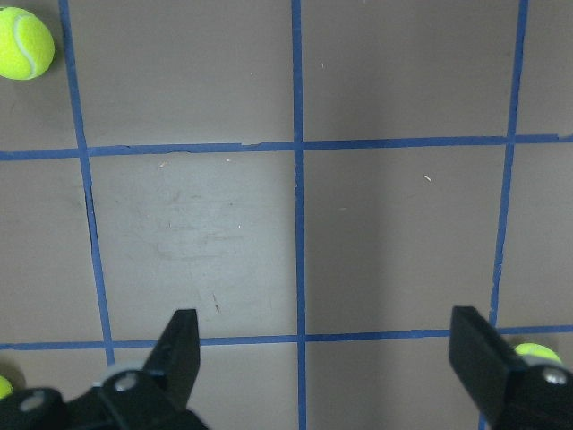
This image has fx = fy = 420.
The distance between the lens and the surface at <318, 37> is 44.2 cm.
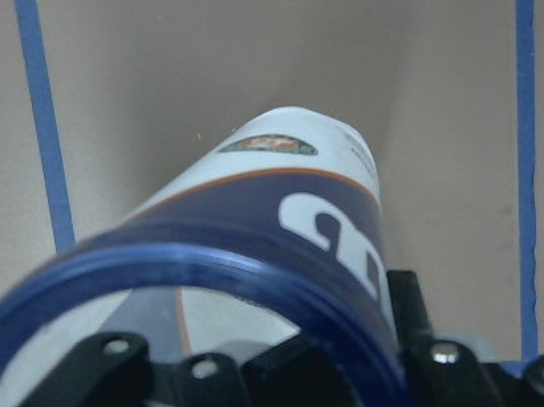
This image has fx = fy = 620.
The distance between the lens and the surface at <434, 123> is 31.2 cm.
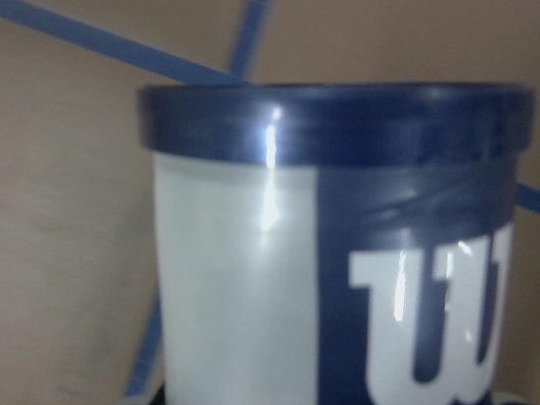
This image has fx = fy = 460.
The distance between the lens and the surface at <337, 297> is 8.1 cm.
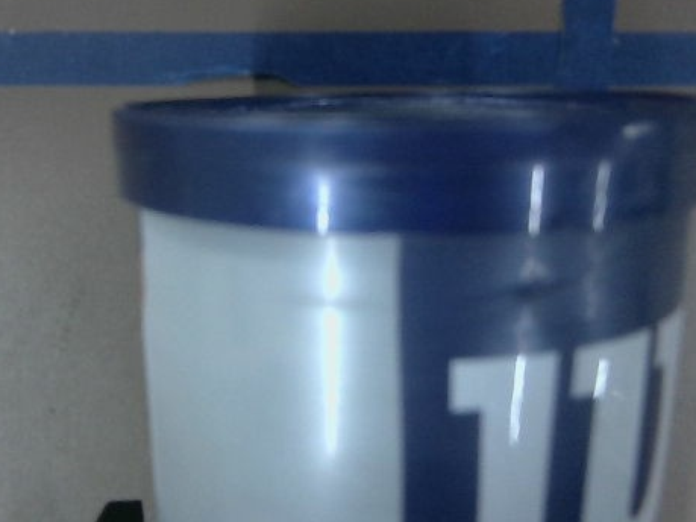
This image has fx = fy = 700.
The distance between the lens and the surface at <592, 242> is 13.0 cm.
